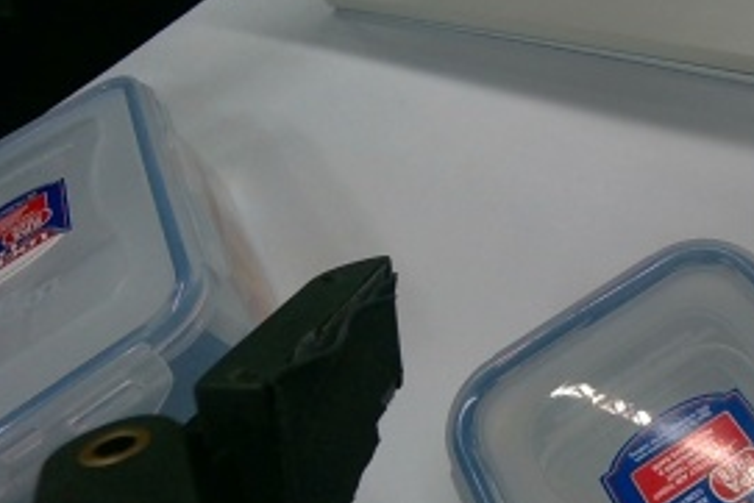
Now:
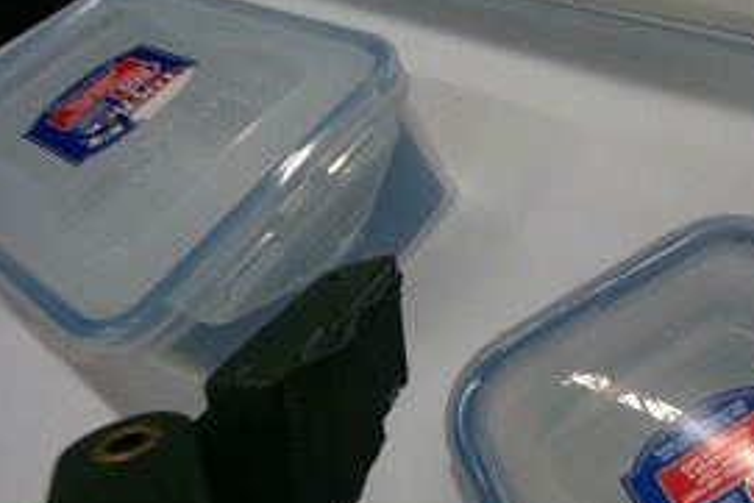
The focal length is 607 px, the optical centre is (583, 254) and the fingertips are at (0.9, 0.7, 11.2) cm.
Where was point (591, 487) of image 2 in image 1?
[574, 487]
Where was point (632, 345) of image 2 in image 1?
[612, 359]
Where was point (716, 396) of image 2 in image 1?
[685, 402]
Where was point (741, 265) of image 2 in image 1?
[710, 285]
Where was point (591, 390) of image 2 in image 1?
[575, 400]
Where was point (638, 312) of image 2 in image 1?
[617, 330]
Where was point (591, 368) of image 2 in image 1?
[575, 380]
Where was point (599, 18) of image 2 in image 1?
[592, 59]
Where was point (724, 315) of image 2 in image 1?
[694, 330]
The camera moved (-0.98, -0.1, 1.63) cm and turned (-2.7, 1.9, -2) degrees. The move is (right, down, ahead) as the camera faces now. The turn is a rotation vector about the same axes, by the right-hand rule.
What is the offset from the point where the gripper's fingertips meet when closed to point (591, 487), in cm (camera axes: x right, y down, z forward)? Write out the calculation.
Same point in image 1: (574, 487)
Lens distortion: small
Corrected for the turn = (574, 487) rotated by (2.7, -1.9, 2) degrees = (547, 454)
Parallax in x = 547 - 591 = -44 px
Pixels from centre = 547 - 583 = -36 px
Depth = (focal length * move right - pixels from centre * move ahead) / parallax = (607 * (-0.98) - (-36) * 1.63) / (-44) = (-594.86 - (-58.68)) / (-44) = -536.18 / (-44) = 12.2 cm
Right of the camera = (x - centre x) * depth / focal length = (591 - 583) * 12.2 / 607 = 0.2 cm
Down from the camera = (y - centre y) * depth / focal length = (487 - 254) * 12.2 / 607 = 4.7 cm
From the fingertips = (right, down, depth) - fingertips = (0.2, 4.7, 12.2) - (0.9, 0.7, 11.2) = (-0.7, 4.0, 1.0) cm
Between the fingers? no
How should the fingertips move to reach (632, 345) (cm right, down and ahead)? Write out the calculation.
Same point in image 1: (612, 359)
Lens distortion: small
Corrected for the turn = (612, 359) rotated by (2.7, -1.9, 2) degrees = (589, 330)
Parallax in x = 589 - 632 = -43 px
Pixels from centre = 589 - 583 = 6 px
Depth = (focal length * move right - pixels from centre * move ahead) / parallax = (607 * (-0.98) - 6 * 1.63) / (-43) = (-594.86 - 9.78) / (-43) = -604.64 / (-43) = 14.1 cm
Right of the camera = (x - centre x) * depth / focal length = (632 - 583) * 14.1 / 607 = 1.1 cm
Down from the camera = (y - centre y) * depth / focal length = (345 - 254) * 14.1 / 607 = 2.1 cm
From the fingertips = (right, down, depth) - fingertips = (1.1, 2.1, 14.1) - (0.9, 0.7, 11.2) = (0.2, 1.4, 2.9) cm
Between the fingers? no
